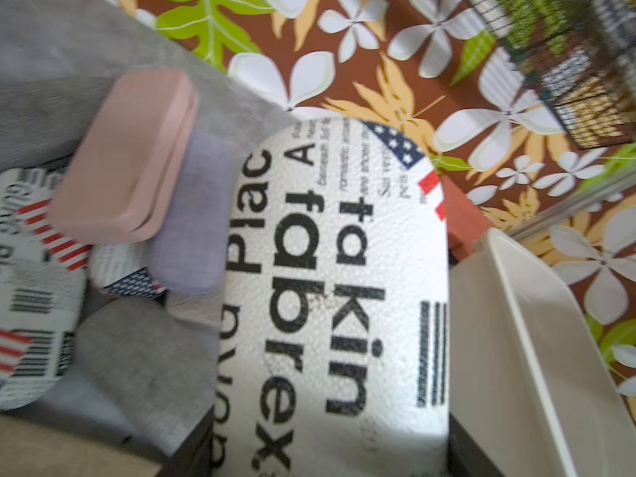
The real-world length of the pink case comes to approximately 16.2 cm.
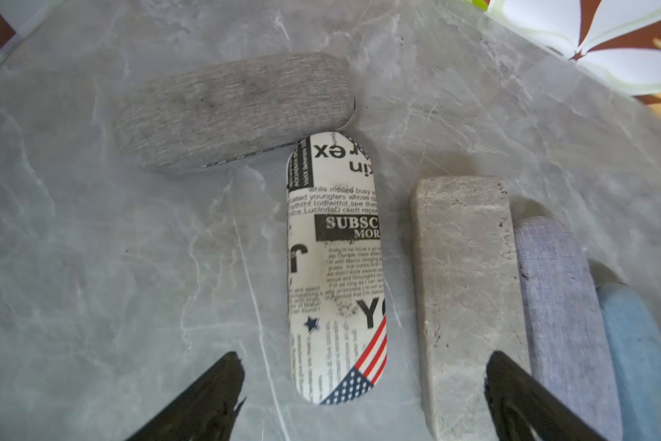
The real-world length of the grey case comes to approximately 15.8 cm.
